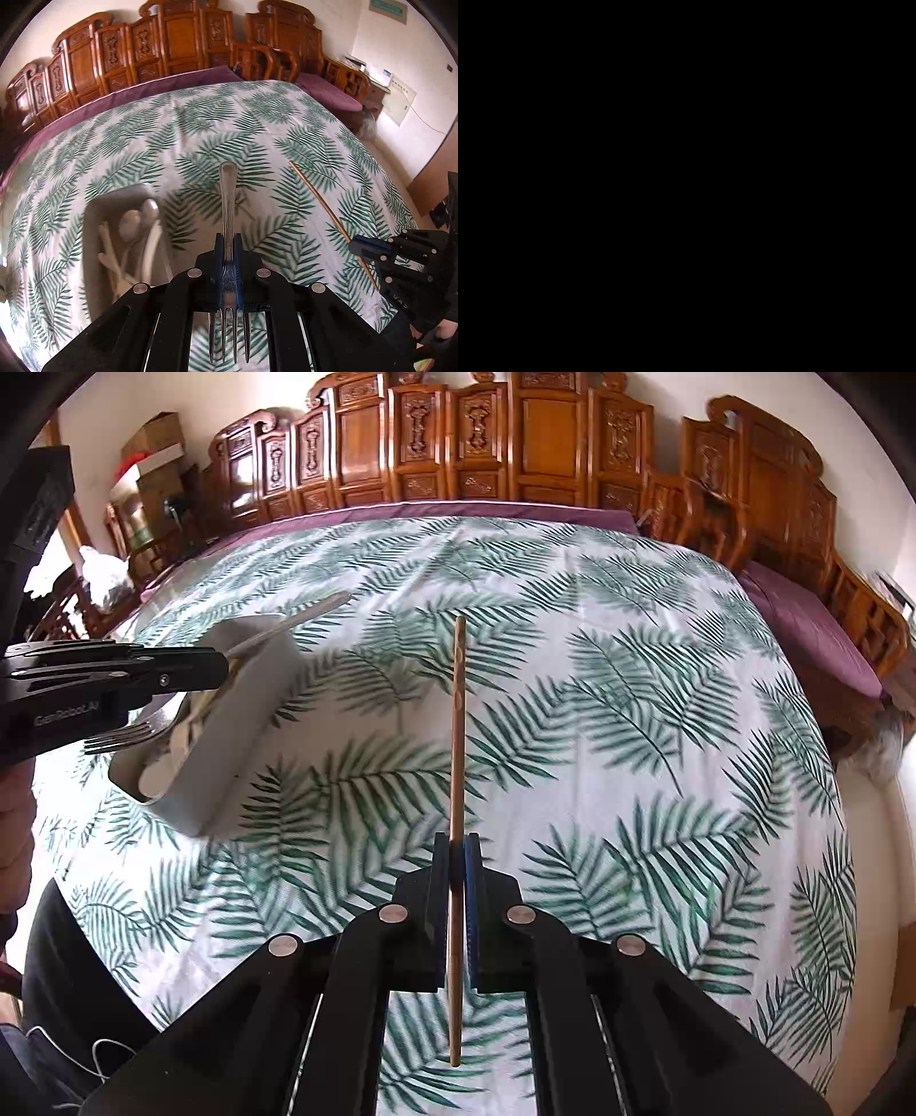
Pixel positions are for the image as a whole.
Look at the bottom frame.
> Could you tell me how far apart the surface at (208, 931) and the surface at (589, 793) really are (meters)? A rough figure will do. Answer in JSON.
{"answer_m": 0.28}
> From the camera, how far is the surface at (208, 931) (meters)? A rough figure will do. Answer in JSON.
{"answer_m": 0.17}
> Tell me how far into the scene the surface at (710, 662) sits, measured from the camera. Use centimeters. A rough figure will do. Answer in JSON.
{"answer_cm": 28}
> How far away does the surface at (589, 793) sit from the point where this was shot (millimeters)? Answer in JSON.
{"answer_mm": 217}
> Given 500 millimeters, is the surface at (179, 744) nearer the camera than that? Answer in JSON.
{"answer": true}
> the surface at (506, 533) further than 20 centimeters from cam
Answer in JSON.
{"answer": true}
